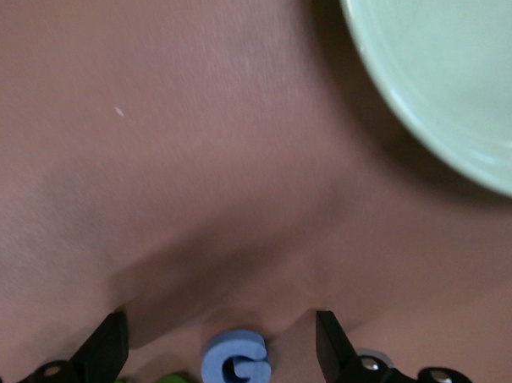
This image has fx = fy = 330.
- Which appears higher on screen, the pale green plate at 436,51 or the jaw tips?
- the pale green plate at 436,51
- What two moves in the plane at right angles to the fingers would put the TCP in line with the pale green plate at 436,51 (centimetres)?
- right 9 centimetres and up 12 centimetres
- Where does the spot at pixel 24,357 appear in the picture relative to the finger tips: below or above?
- below
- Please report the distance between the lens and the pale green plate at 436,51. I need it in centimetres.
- 13 centimetres
